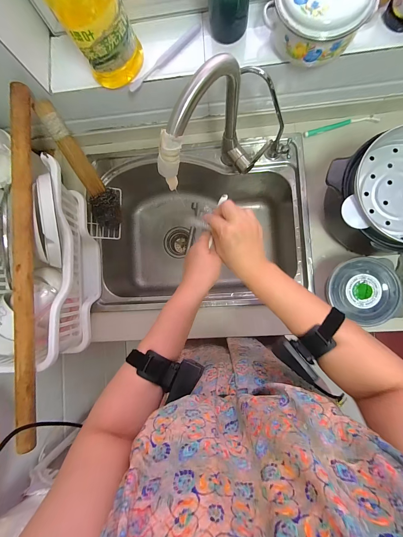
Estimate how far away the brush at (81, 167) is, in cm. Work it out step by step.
Edges: (47, 100), (117, 228)
Physical span across the line of sight ≈ 35.6 cm
Span in the image = sqrt((117 - 47)^2 + (228 - 100)^2) = 146 px
Focal length ≈ 250 px
Distance from the camera = focal length * physical span / span in the image = 250 * 35.6 / 146 = 61.0 cm
